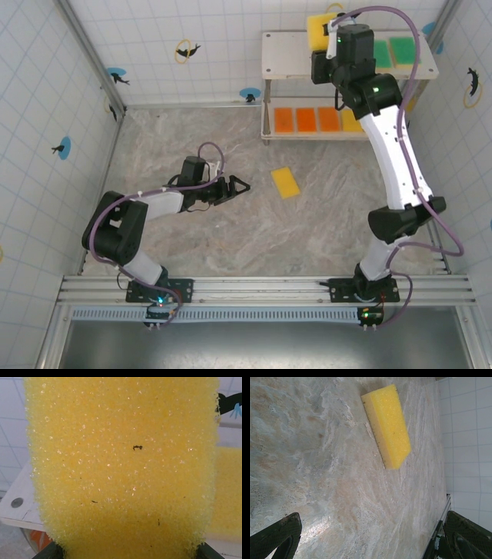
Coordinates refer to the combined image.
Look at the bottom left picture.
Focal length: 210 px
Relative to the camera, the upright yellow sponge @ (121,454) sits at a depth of 7.5 cm.
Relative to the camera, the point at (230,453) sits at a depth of 24.5 cm.
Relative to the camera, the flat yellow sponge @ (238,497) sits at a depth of 20.4 cm.
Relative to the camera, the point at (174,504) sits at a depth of 7.6 cm.
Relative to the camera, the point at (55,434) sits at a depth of 7.6 cm.
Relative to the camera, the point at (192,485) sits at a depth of 7.6 cm.
